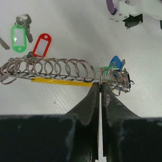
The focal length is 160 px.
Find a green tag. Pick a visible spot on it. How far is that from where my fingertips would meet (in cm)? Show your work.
Where the fingertips would meet: at (100, 84), depth ~ 14.9 cm
Green tag: at (18, 38), depth ~ 28.0 cm
Forward = object depth - fingertip depth = 28.0 - 14.9 = 13.1 cm
Right of the fingertips ~ -14.7 cm
Down from the fingertips ~ -6.5 cm
Distance = sqrt(forward**2 + right**2 + down**2) = sqrt(13.1**2 + (-14.7)**2 + (-6.5)**2) = 20.7 cm
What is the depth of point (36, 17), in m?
0.289
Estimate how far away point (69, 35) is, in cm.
29.4
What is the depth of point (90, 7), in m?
0.303
